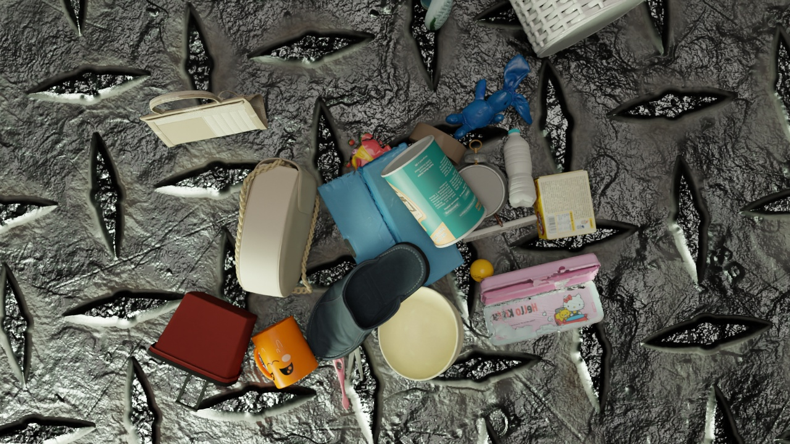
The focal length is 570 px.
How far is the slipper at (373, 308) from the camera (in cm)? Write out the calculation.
Edge pixels: (309, 347), (420, 250)
Real size across the line of sight ≈ 23.9 cm
Size in pixels = √((420 − 309)² + (347 − 250)²) = 147 px
Depth = focal length × real size ÷ size in pixels = 570 × 23.9 ÷ 147 = 92.7 cm
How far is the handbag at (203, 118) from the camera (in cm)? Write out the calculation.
Edge pixels: (140, 119), (262, 96)
Real size across the line of sight ≈ 19.7 cm
Size in pixels = √((262 − 140)² + (119 − 96)²) = 124 px
Depth = focal length × real size ÷ size in pixels = 570 × 19.7 ÷ 124 = 90.6 cm
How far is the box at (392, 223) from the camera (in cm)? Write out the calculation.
Edge pixels: (365, 165), (427, 285)
Real size across the line of sight ≈ 22.6 cm
Size in pixels = √((427 − 365)² + (285 − 165)²) = 135 px
Depth = focal length × real size ÷ size in pixels = 570 × 22.6 ÷ 135 = 95.4 cm
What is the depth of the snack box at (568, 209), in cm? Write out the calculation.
Edge pixels: (558, 173), (568, 236)
Real size across the line of sight ≈ 10.8 cm
Size in pixels = √((568 − 558)² + (236 − 173)²) = 64 px
Depth = focal length × real size ÷ size in pixels = 570 × 10.8 ÷ 64 = 96.2 cm
